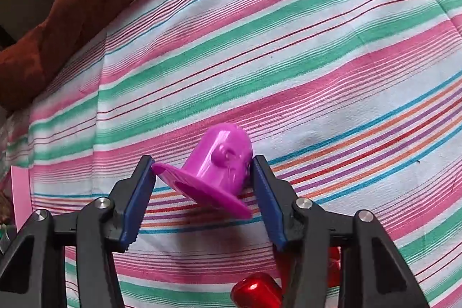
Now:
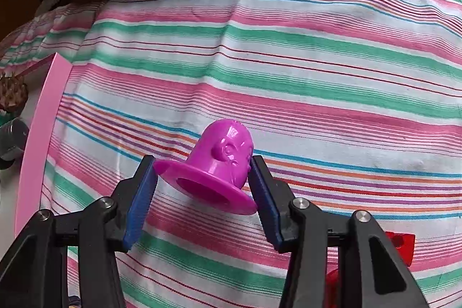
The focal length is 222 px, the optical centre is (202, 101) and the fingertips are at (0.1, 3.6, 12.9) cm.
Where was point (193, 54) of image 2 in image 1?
[87, 129]
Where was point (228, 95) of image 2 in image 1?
[112, 153]
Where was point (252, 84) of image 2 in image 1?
[125, 136]
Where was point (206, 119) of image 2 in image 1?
[106, 179]
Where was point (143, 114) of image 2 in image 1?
[73, 191]
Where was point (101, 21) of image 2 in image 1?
[31, 125]
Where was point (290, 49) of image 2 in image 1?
[144, 87]
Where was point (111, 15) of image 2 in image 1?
[36, 117]
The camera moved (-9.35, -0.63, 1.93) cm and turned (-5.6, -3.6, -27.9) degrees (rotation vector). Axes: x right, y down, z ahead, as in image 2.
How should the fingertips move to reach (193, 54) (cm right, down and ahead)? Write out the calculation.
Match in image 1: (87, 129)
Lens distortion: too large to triangulate
Estimated depth ~ 19.2 cm
Right of the camera = (x - centre x) * depth / focal length = (193 - 202) * 19.2 / 222 = -0.8 cm
Down from the camera = (y - centre y) * depth / focal length = (54 - 101) * 19.2 / 222 = -4.1 cm
From the fingertips = (right, down, depth) - fingertips = (-0.8, -4.1, 19.2) - (0.1, 3.6, 12.9) = (-0.9, -7.7, 6.3) cm
Between the fingers? no
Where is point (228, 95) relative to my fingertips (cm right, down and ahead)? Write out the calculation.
Match in image 1: (112, 153)
Lens distortion: too large to triangulate
Estimated depth ~ 16.3 cm
Right of the camera = (x - centre x) * depth / focal length = (228 - 202) * 16.3 / 222 = 1.9 cm
Down from the camera = (y - centre y) * depth / focal length = (95 - 101) * 16.3 / 222 = -0.4 cm
From the fingertips = (right, down, depth) - fingertips = (1.9, -0.4, 16.3) - (0.1, 3.6, 12.9) = (1.8, -4.0, 3.4) cm
Between the fingers? no
